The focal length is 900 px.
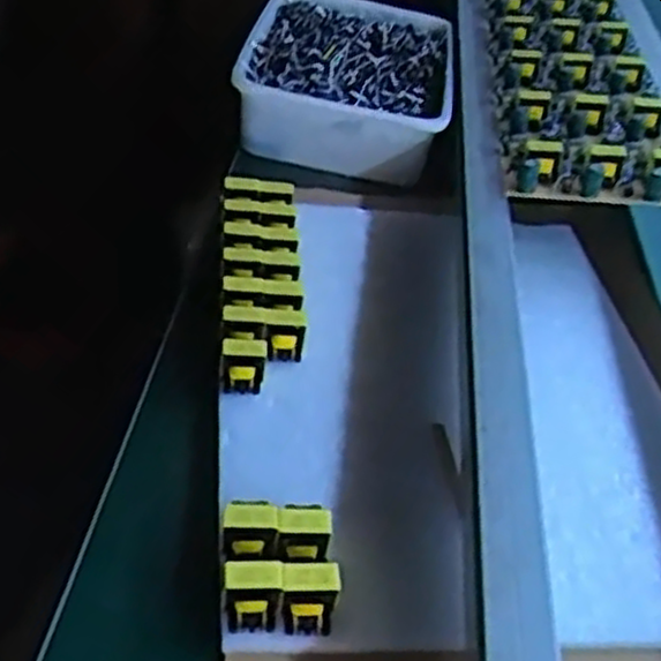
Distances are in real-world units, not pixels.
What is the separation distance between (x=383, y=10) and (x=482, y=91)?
15.4cm

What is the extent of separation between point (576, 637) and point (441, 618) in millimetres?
51

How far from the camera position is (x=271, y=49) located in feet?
2.137

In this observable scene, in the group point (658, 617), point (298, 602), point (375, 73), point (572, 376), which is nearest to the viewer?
point (298, 602)

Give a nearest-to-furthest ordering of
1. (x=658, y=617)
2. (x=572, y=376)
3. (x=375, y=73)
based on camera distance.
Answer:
1. (x=658, y=617)
2. (x=572, y=376)
3. (x=375, y=73)

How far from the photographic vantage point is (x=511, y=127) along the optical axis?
0.582m

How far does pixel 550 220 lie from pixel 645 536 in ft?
0.887

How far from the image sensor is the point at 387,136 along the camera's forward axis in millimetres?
608

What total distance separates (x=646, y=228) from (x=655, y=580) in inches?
9.09

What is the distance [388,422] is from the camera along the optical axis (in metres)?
0.416

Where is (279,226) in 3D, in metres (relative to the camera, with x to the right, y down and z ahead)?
(-0.028, -0.058, 0.503)

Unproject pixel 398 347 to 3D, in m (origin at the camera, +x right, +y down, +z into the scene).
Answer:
(0.034, 0.009, 0.454)

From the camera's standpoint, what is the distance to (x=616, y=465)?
40.6cm

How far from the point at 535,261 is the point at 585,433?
0.513 ft

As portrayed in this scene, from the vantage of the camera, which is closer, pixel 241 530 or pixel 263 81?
pixel 241 530

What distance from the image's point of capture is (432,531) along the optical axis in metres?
0.360

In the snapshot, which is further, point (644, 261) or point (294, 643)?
point (644, 261)

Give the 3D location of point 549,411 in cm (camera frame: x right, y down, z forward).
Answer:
(10.6, 3.9, 43.5)

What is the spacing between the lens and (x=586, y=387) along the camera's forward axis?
45.2 cm

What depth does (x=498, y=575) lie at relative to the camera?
29.0cm

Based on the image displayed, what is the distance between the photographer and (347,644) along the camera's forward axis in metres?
0.323

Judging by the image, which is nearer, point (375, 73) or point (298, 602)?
point (298, 602)

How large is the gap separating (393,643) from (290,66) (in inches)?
16.60
